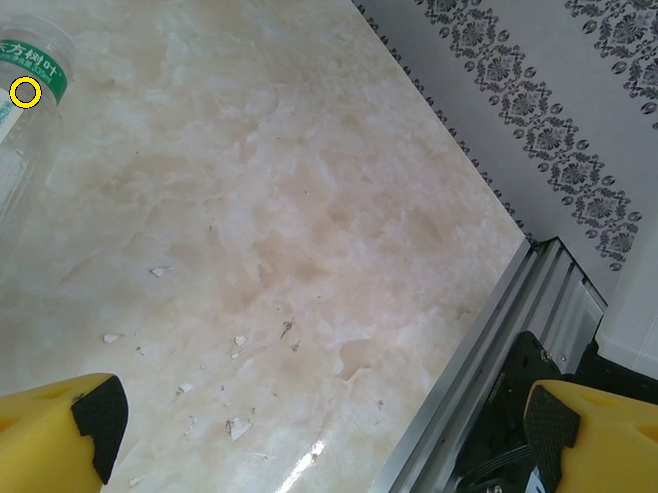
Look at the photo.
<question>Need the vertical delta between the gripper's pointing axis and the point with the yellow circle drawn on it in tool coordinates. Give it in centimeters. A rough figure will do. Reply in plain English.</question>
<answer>In end-effector coordinates, the vertical delta from the gripper's pointing axis to the point with the yellow circle drawn on it is 5 centimeters up.</answer>
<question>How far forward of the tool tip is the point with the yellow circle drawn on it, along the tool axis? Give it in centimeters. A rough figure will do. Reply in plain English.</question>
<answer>Along the gripper's pointing direction, the point with the yellow circle drawn on it lies ahead of the fingertips by 16 centimeters.</answer>
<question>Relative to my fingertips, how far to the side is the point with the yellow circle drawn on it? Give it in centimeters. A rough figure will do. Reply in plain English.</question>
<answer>The side offset from the fingertips to the point with the yellow circle drawn on it works out to 16 centimeters left.</answer>
